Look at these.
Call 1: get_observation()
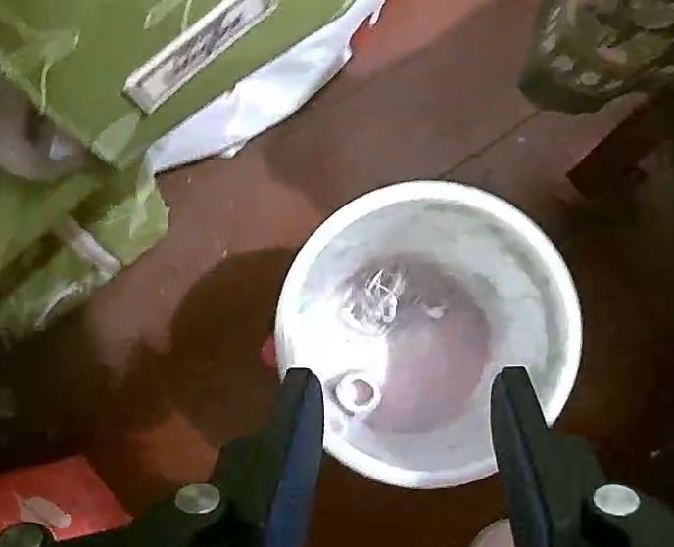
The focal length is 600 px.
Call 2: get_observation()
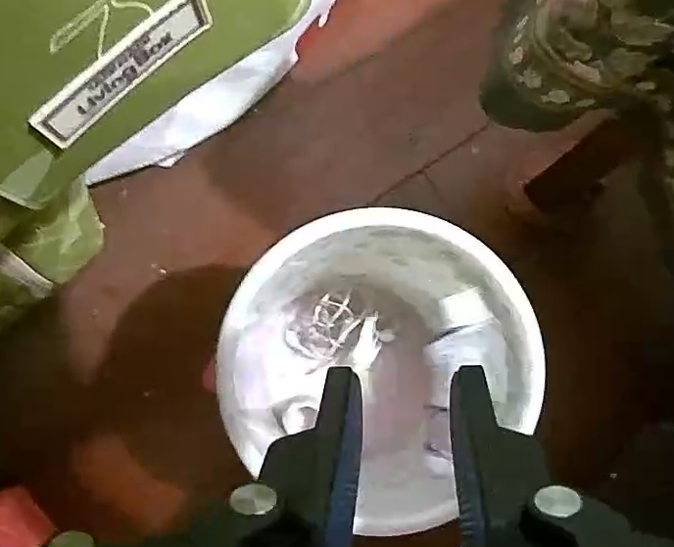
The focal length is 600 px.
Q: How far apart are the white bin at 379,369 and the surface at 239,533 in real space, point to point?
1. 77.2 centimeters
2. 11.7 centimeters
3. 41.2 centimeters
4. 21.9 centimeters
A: 3. 41.2 centimeters
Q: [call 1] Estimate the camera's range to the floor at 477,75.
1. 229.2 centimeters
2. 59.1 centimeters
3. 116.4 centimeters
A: 2. 59.1 centimeters
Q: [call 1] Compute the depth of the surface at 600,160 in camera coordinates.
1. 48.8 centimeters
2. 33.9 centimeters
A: 1. 48.8 centimeters
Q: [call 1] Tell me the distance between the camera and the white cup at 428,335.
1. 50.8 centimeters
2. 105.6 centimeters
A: 1. 50.8 centimeters
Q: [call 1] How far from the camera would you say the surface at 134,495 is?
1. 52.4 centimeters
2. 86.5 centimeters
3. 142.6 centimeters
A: 1. 52.4 centimeters
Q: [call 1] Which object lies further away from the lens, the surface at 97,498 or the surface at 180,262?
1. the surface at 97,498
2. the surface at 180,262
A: 2. the surface at 180,262
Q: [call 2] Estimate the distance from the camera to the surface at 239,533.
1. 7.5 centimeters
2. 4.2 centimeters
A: 1. 7.5 centimeters
